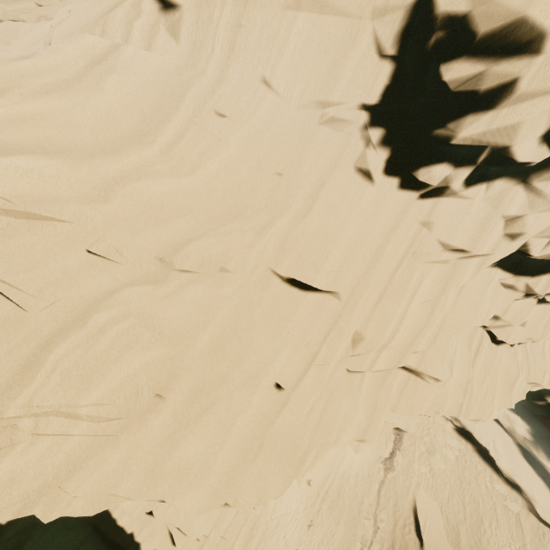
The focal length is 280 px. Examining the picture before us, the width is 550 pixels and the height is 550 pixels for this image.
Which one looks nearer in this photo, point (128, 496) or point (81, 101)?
point (128, 496)

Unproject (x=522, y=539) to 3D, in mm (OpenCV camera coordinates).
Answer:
(17664, 18831, 19734)

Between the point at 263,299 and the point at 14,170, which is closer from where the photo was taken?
the point at 14,170

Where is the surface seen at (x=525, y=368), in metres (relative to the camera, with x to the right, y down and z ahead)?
(13.56, 5.05, 14.98)

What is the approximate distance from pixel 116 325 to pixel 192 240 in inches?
89.3

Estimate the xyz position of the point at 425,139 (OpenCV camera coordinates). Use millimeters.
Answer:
(4081, -3678, 7500)

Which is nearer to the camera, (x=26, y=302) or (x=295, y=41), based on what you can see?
(x=26, y=302)

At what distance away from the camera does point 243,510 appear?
19.2ft

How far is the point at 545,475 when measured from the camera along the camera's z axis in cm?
2283

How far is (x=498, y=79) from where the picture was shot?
243 inches

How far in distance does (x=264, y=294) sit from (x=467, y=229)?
6.29 m

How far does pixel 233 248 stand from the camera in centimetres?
677

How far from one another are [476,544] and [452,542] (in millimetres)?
1586

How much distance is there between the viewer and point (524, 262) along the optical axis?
31.7ft

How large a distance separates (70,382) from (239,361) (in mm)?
3478

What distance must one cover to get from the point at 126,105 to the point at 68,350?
5.11 meters

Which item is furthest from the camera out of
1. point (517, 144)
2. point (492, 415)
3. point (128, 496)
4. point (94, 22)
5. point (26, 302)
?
point (492, 415)

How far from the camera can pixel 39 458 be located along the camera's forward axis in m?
4.70

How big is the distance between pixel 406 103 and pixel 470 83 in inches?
63.1

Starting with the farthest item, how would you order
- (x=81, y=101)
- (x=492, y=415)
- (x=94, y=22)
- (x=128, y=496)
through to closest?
(x=492, y=415), (x=94, y=22), (x=81, y=101), (x=128, y=496)

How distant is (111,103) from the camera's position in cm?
583

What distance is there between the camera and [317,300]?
798 cm

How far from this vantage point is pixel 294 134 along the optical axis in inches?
300
